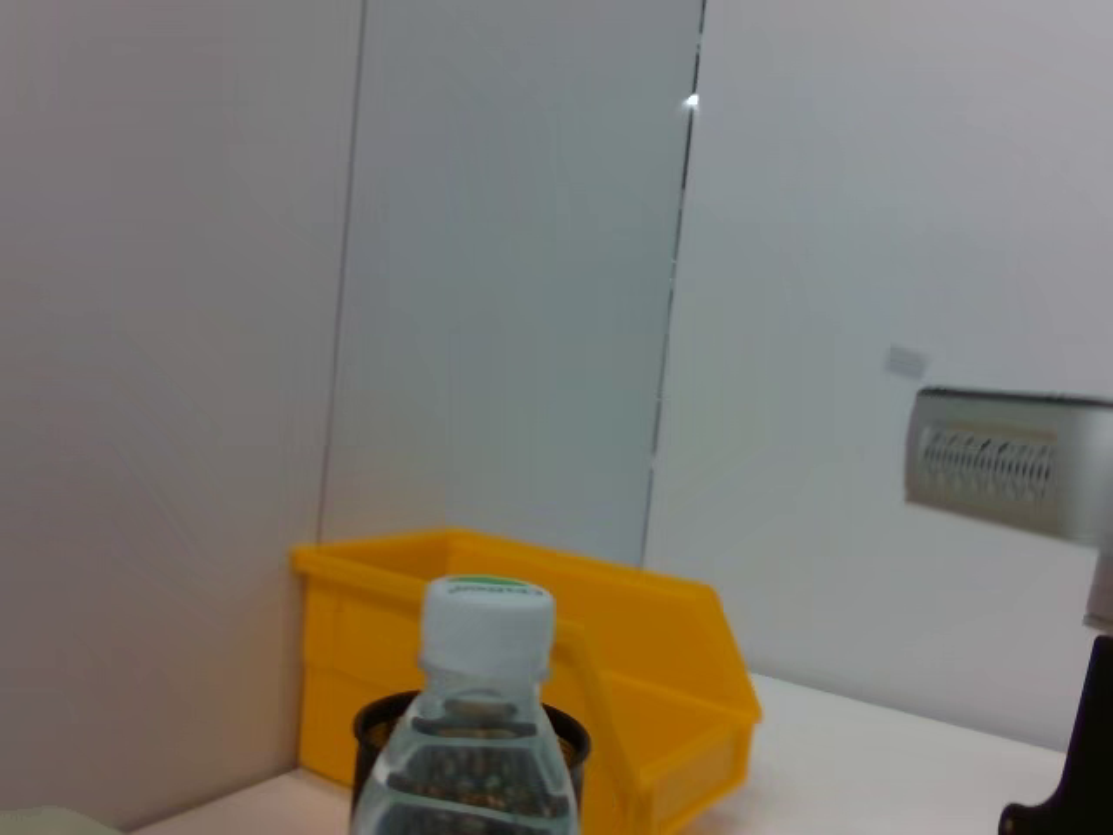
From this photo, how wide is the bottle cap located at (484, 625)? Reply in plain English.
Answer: Around 3.0cm across.
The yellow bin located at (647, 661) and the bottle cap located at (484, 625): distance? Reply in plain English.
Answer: Looks like 37.3cm.
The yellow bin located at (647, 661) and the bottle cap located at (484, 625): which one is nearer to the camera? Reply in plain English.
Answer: It looks like the bottle cap is nearer.
